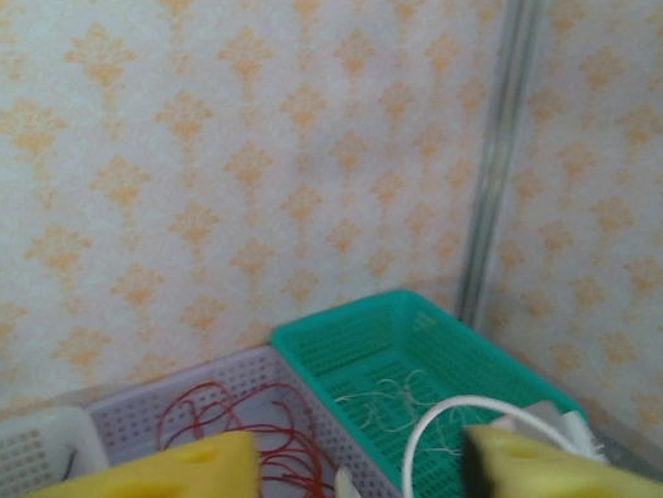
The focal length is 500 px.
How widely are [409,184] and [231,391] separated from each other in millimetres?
393

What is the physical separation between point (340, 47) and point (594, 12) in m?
0.34

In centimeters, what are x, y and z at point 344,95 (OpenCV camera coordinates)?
(1.6, -19.0, 62.9)

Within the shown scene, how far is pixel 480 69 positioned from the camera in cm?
73.5

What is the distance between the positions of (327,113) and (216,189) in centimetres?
16.7

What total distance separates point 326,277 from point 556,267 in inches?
14.19

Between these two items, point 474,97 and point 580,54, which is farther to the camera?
point 474,97

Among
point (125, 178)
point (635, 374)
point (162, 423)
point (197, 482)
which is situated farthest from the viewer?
point (635, 374)

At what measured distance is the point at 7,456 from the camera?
53.3cm

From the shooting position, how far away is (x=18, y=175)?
0.47 m

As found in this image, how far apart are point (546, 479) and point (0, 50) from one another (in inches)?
20.24

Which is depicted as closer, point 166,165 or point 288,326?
point 166,165

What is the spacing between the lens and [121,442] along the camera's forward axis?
2.041ft

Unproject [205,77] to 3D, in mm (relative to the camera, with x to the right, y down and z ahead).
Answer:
(-131, -178, 530)

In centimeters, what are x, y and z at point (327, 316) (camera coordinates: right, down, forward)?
(-0.5, 9.9, 74.2)

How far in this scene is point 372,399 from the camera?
731 millimetres

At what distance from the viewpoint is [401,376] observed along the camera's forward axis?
0.78 m

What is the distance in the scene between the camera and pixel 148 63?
1.628ft

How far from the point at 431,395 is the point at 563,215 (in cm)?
33.6

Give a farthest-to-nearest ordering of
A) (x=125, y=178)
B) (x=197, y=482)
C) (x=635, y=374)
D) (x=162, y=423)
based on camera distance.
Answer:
(x=635, y=374), (x=162, y=423), (x=125, y=178), (x=197, y=482)

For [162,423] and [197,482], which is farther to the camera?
[162,423]

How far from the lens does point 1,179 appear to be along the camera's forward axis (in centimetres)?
46.8

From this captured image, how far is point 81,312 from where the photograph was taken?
55.6 cm
